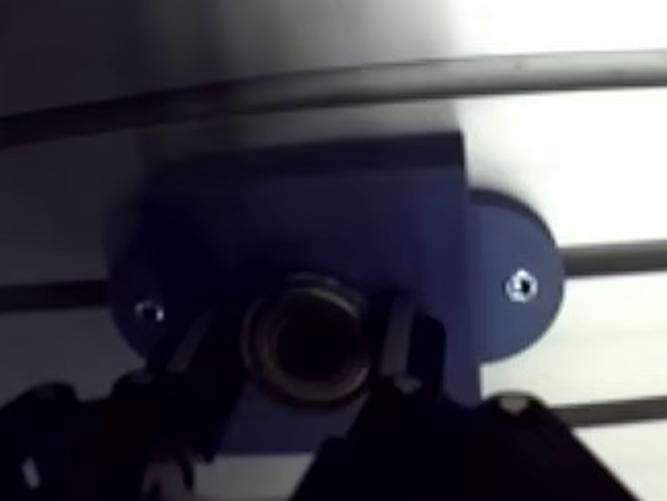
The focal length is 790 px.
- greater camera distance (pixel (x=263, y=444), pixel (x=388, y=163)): pixel (x=263, y=444)
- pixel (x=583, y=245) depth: 8 in
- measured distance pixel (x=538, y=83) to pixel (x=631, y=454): 5 in
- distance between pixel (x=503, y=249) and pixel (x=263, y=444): 3 in
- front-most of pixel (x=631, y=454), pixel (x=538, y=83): pixel (x=538, y=83)
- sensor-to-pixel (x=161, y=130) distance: 8 in
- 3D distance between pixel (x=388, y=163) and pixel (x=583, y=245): 2 in
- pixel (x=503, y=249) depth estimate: 7 in
